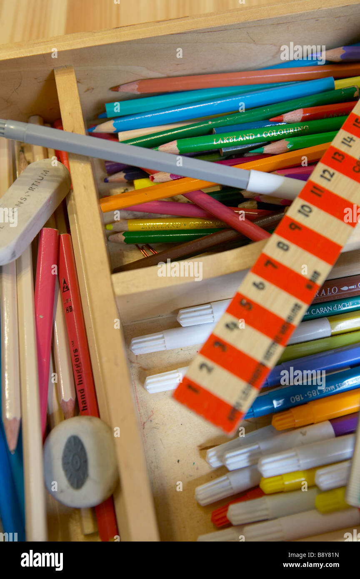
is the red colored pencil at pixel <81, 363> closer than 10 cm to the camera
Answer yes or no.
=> No
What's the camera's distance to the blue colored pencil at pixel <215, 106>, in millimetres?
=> The depth is 298 mm.
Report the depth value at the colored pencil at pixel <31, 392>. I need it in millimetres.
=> Somewhere near 254 mm.
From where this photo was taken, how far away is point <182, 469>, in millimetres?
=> Roughly 274 mm from the viewpoint.
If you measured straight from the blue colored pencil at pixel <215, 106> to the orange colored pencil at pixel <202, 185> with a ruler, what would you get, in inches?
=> ~1.7 in
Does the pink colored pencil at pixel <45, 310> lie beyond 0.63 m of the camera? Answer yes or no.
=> No
